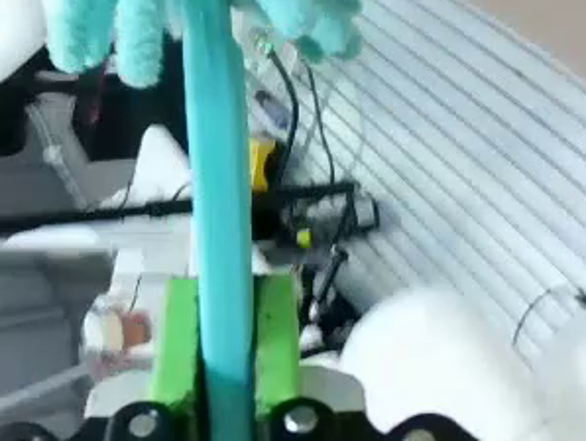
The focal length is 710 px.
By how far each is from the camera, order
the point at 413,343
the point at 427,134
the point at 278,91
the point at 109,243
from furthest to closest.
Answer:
the point at 278,91, the point at 109,243, the point at 427,134, the point at 413,343

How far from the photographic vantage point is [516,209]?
2.622ft

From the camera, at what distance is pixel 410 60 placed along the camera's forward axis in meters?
0.904

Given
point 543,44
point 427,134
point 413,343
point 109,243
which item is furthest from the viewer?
point 109,243

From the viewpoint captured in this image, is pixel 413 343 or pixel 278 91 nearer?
pixel 413 343

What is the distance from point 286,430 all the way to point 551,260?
725mm

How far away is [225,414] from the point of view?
0.122 meters

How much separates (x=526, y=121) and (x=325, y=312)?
40.8cm

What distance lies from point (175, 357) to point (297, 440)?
28 millimetres

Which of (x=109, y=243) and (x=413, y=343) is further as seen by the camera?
(x=109, y=243)

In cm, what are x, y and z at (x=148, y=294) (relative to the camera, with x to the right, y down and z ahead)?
(-27.7, 14.5, 135.2)

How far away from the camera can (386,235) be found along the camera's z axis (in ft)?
3.212

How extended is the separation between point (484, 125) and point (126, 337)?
0.769m

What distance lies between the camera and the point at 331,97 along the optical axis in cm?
103.7

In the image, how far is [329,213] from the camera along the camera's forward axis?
104.8cm

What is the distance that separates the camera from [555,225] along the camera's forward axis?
75.9 cm

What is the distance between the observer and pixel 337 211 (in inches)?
40.34

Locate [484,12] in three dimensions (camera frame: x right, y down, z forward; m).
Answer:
(0.184, -0.190, 0.633)

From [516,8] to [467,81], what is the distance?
234mm

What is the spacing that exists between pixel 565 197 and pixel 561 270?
0.263 feet

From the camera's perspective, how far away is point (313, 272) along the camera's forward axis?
105.6cm

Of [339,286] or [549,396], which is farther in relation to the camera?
[339,286]

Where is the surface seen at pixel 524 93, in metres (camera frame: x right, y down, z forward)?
(0.264, -0.138, 0.769)
